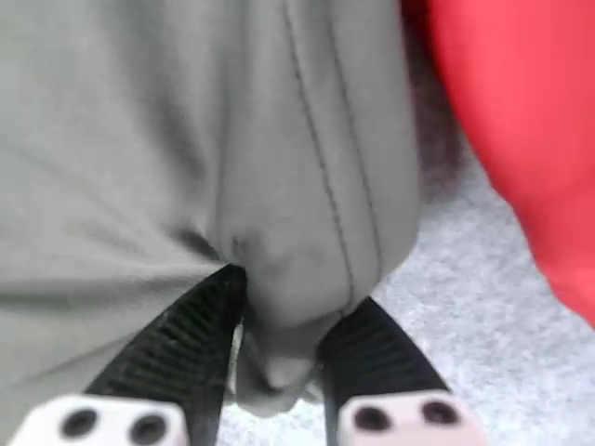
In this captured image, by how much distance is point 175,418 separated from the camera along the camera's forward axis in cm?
7.3

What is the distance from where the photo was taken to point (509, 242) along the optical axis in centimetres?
11.5

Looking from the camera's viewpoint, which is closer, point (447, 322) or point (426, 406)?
point (426, 406)

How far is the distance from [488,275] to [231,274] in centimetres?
7.3

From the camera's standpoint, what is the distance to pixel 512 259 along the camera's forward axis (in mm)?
118

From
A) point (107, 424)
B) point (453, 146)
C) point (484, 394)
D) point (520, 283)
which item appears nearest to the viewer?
point (107, 424)

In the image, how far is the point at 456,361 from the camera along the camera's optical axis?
0.464 feet

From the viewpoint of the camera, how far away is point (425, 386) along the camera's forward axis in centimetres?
8.5

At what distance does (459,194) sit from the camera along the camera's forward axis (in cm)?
10.8

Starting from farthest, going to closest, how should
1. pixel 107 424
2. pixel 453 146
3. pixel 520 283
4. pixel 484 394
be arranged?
1. pixel 484 394
2. pixel 520 283
3. pixel 453 146
4. pixel 107 424

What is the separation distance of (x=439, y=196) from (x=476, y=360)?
2.59 inches

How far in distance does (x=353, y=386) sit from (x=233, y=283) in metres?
0.047

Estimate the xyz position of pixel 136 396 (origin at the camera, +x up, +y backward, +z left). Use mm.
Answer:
(-34, -80, 29)

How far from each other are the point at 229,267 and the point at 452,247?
0.064m

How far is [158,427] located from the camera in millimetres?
74

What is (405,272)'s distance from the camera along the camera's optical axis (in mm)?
124

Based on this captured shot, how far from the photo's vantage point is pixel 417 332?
0.136 m

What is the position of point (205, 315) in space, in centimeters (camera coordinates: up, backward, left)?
(-2.4, -10.5, 2.1)

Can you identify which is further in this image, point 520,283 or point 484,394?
point 484,394

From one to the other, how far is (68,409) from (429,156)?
92 millimetres

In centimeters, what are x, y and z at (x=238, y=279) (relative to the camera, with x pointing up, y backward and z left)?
(-1.8, -12.1, 1.5)

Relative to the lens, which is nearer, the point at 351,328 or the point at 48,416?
the point at 48,416

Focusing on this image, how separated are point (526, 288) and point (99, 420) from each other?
4.49 inches
